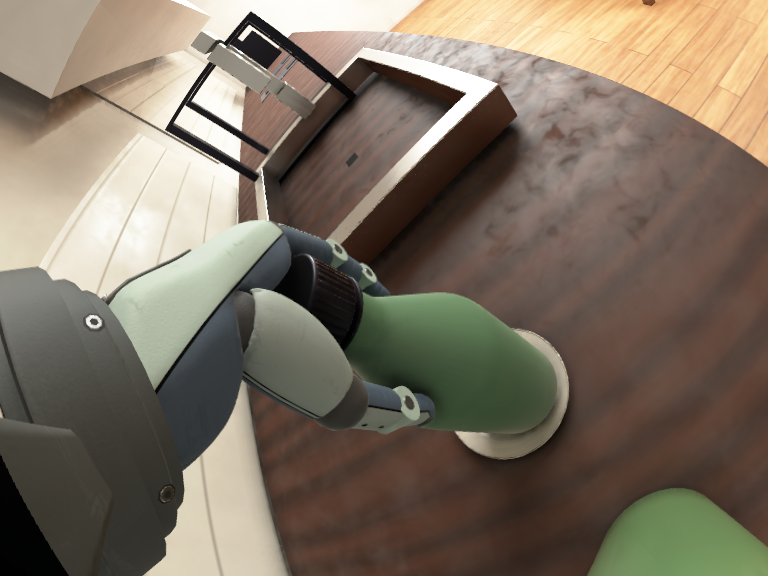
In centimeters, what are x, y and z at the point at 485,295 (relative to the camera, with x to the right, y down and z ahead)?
(9.8, 0.7, 31.4)

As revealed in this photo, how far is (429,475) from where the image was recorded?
280 millimetres

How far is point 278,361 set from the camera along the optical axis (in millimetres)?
76

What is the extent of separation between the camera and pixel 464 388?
13.7 cm

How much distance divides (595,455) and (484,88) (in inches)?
14.74

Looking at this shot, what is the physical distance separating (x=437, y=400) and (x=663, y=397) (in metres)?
0.19

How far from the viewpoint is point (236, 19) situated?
2.59 metres

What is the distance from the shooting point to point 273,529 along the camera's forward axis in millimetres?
378

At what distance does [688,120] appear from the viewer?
20.7 centimetres

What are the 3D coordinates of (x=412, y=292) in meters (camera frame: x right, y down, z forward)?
(0.032, 0.005, 0.377)

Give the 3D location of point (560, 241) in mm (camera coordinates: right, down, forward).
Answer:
(162, -43, 278)

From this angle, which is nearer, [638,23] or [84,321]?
[84,321]

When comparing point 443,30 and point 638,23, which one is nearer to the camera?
point 638,23

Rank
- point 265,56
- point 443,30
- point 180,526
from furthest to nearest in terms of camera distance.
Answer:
1. point 443,30
2. point 265,56
3. point 180,526

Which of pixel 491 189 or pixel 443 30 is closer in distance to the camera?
pixel 491 189

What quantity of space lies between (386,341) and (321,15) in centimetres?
422.1

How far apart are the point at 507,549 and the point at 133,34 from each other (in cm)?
163.9

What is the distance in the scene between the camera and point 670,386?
6.90 inches

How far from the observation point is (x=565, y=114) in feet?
1.03

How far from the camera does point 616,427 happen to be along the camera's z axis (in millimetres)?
193

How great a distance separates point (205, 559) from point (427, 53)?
3.010 feet

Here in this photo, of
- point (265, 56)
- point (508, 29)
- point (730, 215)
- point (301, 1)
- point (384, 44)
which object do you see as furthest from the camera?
point (301, 1)

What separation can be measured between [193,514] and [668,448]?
50.3 cm
